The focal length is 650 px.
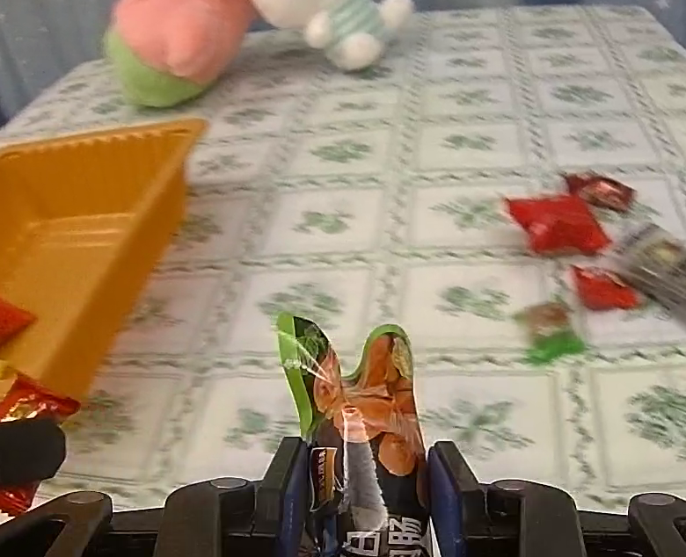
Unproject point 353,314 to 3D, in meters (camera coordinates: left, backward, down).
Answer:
(-0.006, -0.371, 0.021)

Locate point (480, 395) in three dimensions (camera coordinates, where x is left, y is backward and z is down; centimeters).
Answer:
(-6.6, -31.0, 5.7)

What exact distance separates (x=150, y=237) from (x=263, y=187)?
0.354ft

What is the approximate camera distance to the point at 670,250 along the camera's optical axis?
335mm

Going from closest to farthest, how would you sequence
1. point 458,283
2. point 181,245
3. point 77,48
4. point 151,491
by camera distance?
point 151,491 < point 458,283 < point 181,245 < point 77,48

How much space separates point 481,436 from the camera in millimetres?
292

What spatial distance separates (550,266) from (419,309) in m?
0.083

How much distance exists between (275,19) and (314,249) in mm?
300

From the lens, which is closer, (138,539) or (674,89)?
(138,539)

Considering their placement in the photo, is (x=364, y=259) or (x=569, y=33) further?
(x=569, y=33)

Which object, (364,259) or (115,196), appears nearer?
(364,259)

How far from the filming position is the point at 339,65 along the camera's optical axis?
2.108ft

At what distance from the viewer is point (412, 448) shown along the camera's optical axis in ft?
0.436

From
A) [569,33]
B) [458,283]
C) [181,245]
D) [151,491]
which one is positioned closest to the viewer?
[151,491]

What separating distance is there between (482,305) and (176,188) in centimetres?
22.9

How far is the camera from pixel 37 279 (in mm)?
458

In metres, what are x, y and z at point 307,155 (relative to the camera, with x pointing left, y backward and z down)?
(0.028, -0.514, -0.097)

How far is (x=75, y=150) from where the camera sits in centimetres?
49.1

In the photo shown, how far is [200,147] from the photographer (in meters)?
0.565

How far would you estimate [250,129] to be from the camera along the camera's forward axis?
57.5 centimetres

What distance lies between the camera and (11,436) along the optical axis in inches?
6.42

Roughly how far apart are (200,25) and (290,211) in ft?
0.783

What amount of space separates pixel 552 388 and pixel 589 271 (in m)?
0.075
